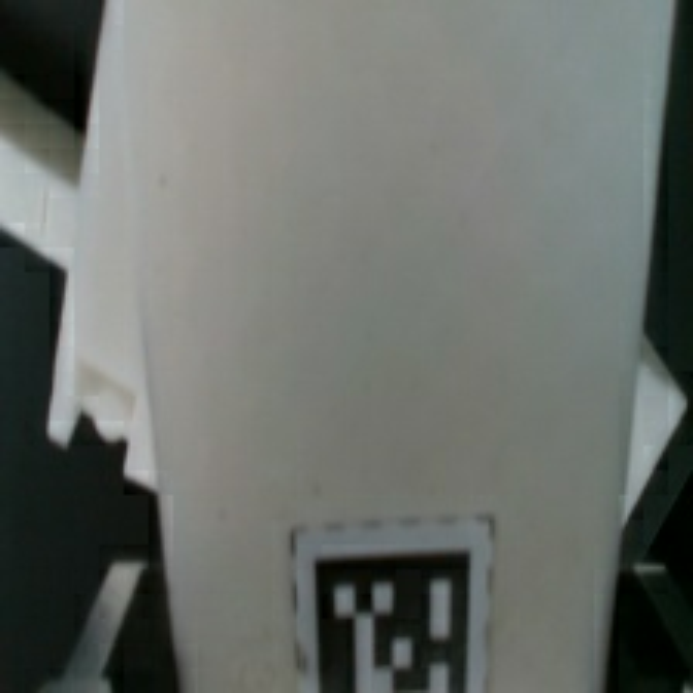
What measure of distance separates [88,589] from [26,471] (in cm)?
5.3

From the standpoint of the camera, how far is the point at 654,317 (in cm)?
25.5

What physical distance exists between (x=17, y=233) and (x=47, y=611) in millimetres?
151

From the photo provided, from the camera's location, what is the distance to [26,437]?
0.256 meters

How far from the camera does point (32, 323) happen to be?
238 mm

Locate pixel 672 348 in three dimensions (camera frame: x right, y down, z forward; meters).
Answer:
(0.171, 0.002, 0.261)

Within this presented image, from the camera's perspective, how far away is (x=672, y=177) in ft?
0.770

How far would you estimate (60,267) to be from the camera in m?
0.229

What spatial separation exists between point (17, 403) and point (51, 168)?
0.093 metres

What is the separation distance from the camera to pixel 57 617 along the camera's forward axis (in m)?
0.292

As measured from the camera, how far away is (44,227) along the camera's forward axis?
200mm

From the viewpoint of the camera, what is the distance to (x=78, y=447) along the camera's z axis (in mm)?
261

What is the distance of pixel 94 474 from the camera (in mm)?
266

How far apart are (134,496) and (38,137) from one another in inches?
4.73

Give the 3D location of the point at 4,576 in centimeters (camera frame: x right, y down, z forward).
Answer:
(-20.0, 7.7, 28.1)

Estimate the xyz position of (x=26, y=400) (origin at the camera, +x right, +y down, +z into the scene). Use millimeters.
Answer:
(-166, 17, 249)

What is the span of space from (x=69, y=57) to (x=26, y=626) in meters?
0.200
